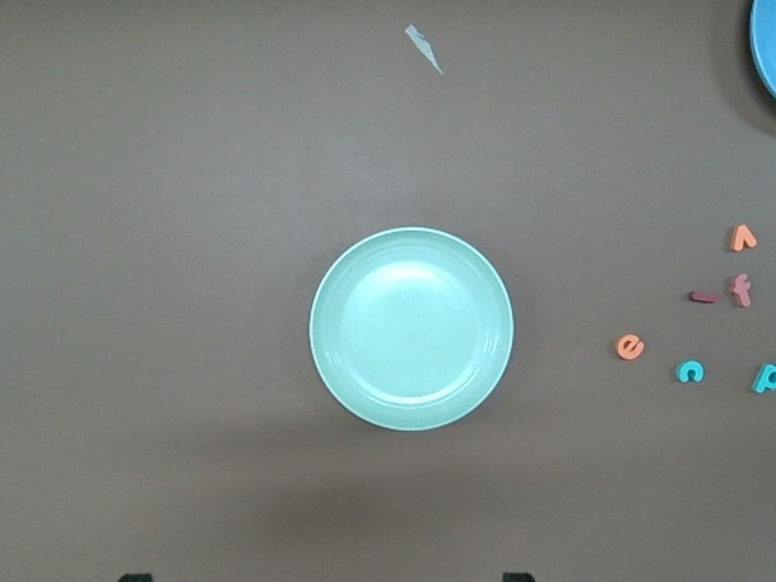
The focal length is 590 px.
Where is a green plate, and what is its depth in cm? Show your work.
Pixel: (411, 328)
Edges: (309, 328), (513, 328)
Size in the image = 513 - 309 = 204 px
Real size ≈ 19.7 cm
Distance from the camera = focal length * real size / size in the image = 590 * 19.7 / 204 = 57.0 cm
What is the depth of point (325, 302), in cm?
57.0
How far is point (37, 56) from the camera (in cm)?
55.2
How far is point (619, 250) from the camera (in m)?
0.587
